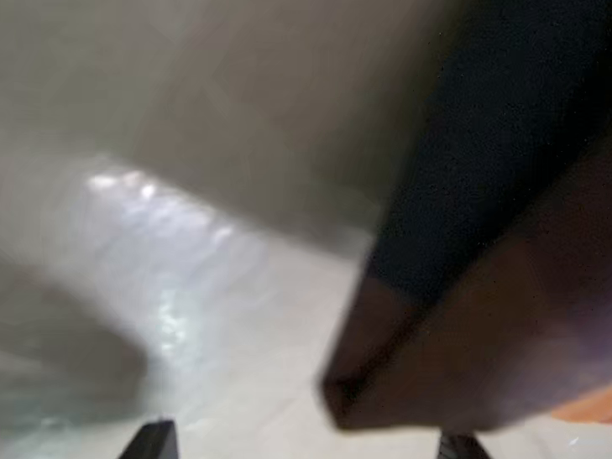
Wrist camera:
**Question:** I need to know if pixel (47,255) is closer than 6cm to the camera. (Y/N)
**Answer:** N

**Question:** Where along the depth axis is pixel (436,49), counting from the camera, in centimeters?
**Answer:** 9cm or so.

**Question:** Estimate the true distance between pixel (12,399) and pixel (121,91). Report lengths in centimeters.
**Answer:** Close to 5cm.

